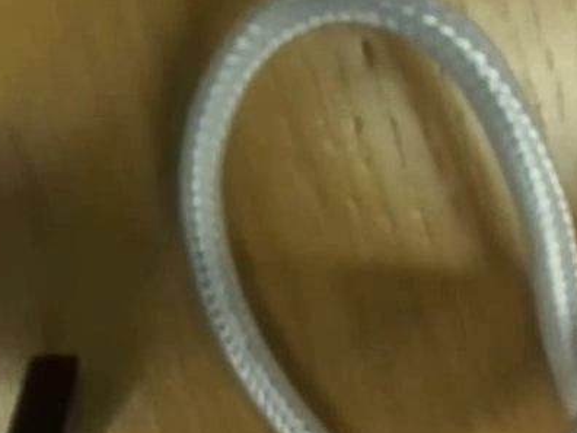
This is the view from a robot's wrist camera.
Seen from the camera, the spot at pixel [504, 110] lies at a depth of 15.3 cm.
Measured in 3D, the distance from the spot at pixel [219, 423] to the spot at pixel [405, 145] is 5.2 cm.
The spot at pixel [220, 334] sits 16.2 cm from the camera.
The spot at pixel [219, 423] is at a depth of 16.9 cm.
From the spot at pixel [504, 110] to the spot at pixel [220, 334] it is 5.2 cm.
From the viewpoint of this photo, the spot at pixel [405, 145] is 16.1 cm away.
